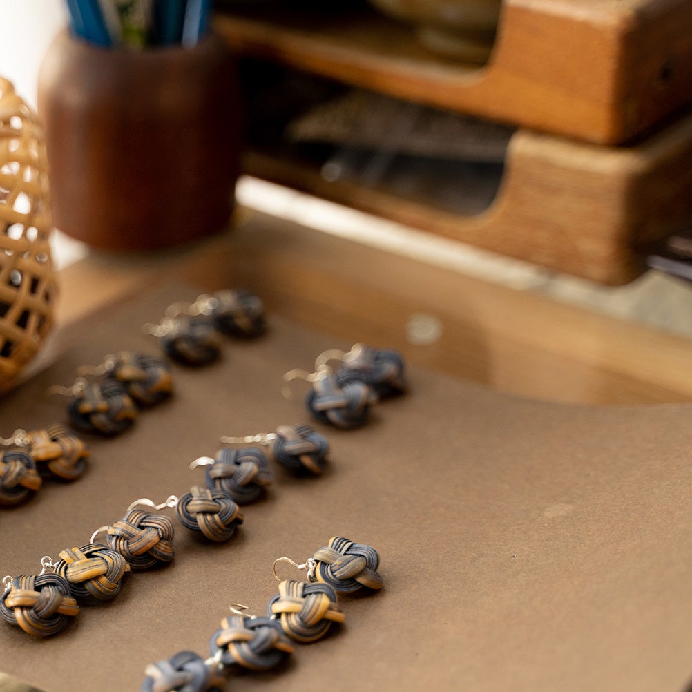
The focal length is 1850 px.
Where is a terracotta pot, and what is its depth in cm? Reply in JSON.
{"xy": [141, 141], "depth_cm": 81.2}
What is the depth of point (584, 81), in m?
0.74
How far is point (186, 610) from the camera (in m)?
0.61
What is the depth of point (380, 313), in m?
0.81
